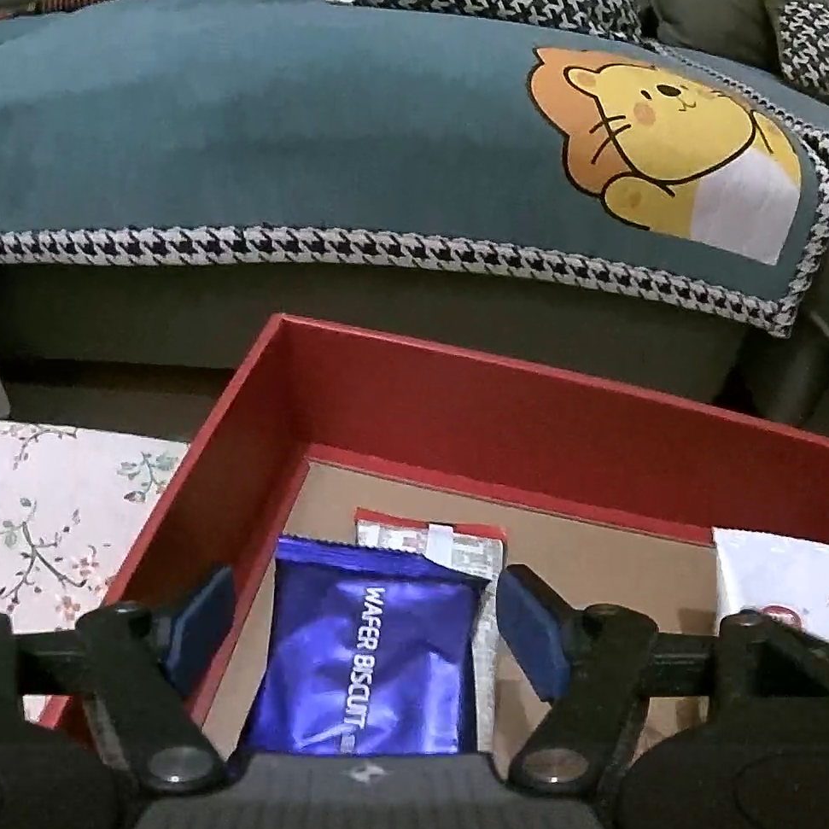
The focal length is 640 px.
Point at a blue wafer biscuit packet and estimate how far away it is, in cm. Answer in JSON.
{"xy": [368, 654], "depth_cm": 19.3}
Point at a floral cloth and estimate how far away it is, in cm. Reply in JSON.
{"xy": [26, 519], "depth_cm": 24.8}
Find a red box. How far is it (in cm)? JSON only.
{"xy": [429, 415], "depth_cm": 25.7}
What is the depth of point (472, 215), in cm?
40.1
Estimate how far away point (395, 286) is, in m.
0.442
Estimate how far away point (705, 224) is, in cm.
39.5
